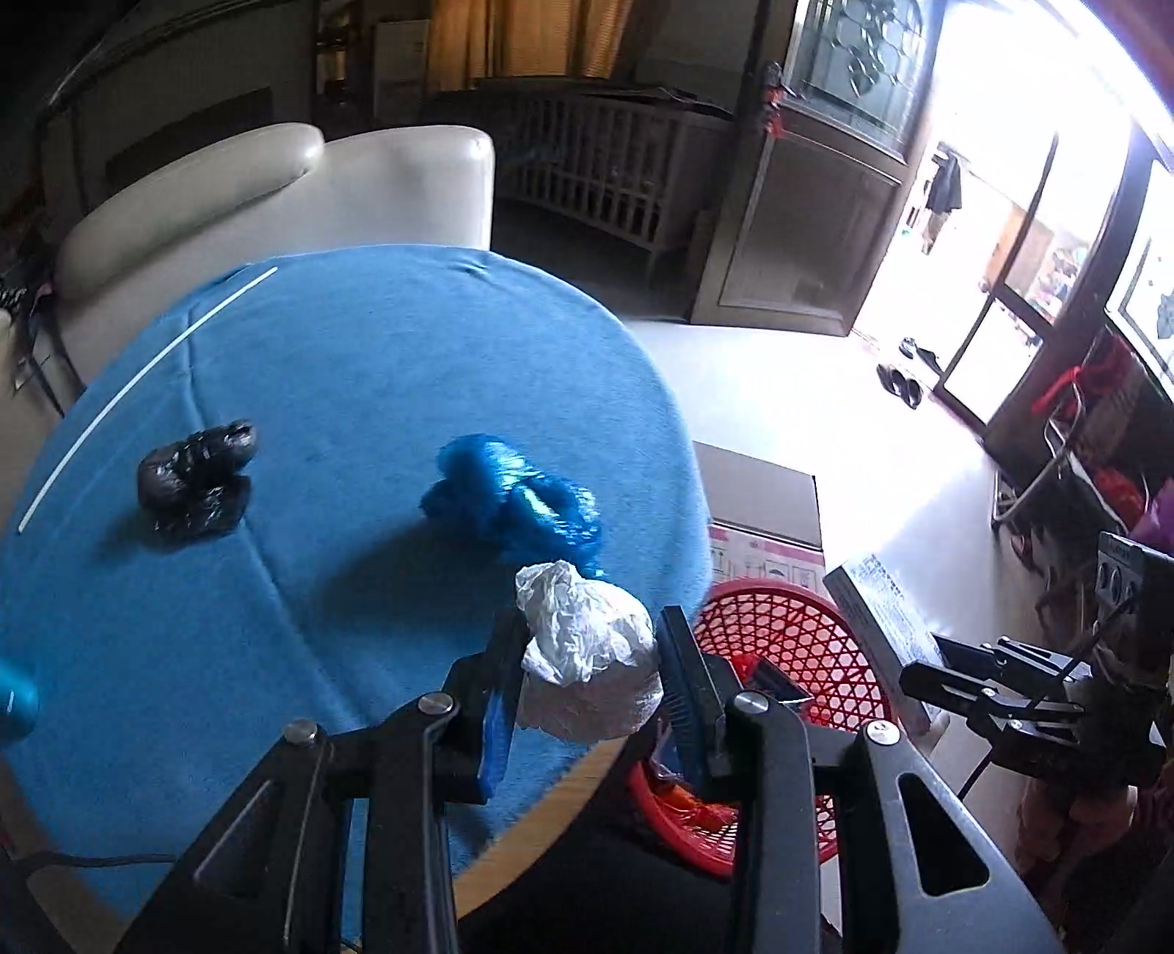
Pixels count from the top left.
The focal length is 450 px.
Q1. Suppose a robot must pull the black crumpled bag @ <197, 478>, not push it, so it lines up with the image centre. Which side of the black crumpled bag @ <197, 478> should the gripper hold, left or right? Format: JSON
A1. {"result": "right"}

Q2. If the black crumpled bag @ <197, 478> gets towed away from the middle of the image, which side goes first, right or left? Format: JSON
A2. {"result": "left"}

